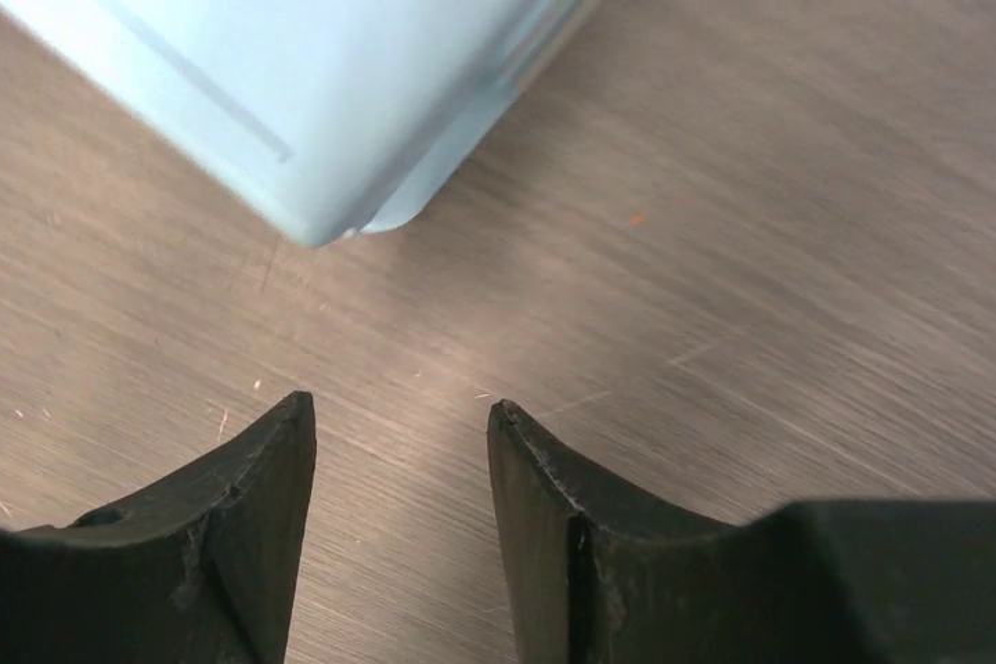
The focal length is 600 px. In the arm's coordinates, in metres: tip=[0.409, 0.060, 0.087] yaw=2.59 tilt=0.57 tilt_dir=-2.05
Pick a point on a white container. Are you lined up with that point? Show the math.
White container: pixel (327, 100)
Going straight down, the gripper lands at: (412, 327)
Gap right in the image ≈ -0.012 m
Gap up in the image ≈ 0.071 m
Image right, in the arm's axes = (cos(yaw), sin(yaw)) = (cos(2.59), sin(2.59)) = (-0.852, 0.524)
Image up, in the arm's axes = (-sin(yaw), cos(yaw)) = (-0.524, -0.852)
Move = gap right × image right + gap up × image up = -0.012 × (-0.852, 0.524) + 0.071 × (-0.524, -0.852) = (-0.027, -0.067) m
Goal = tip + move = (0.409, 0.060) + (-0.027, -0.067) = (0.382, -0.007) m
Length of the move = √((-0.027)² + (-0.067)²) = 0.072 m
Lined up (within 0.02 m)? 0.072 ≥ 0.02, so no
